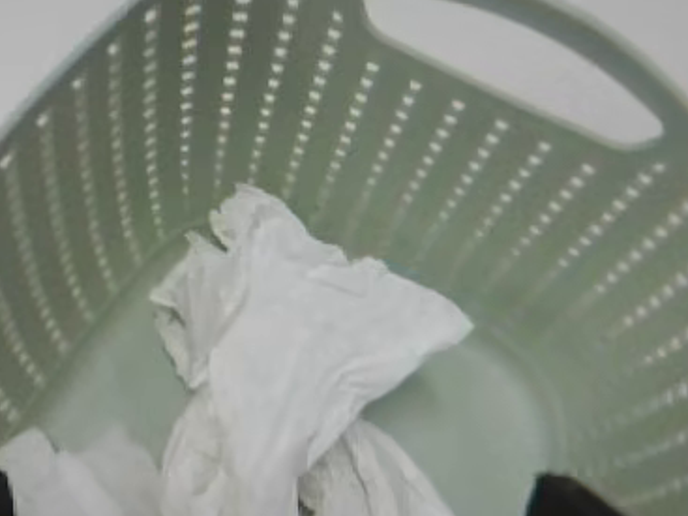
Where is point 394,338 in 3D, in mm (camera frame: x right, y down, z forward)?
(13, 21, 241)

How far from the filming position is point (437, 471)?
243 mm

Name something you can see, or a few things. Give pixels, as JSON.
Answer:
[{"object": "wads", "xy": [304, 498]}]

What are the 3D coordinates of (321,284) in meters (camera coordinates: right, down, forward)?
(-0.006, 0.007, 0.248)

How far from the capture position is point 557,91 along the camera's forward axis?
1.026ft

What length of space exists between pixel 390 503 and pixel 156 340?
76 millimetres

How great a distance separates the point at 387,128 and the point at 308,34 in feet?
0.108

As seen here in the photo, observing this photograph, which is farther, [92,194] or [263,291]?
[263,291]

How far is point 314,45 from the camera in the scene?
21.6 cm

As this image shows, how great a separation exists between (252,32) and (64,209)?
0.193 ft

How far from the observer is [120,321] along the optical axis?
0.242m

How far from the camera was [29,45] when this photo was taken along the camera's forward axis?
284 mm

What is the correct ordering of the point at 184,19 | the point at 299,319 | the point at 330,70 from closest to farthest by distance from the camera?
the point at 184,19 < the point at 330,70 < the point at 299,319

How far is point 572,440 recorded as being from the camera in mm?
247

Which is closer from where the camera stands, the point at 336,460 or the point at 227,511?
the point at 227,511

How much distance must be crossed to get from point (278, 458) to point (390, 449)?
0.032 metres

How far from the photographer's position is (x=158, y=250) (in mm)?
250

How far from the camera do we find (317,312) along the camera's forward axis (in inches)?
9.62
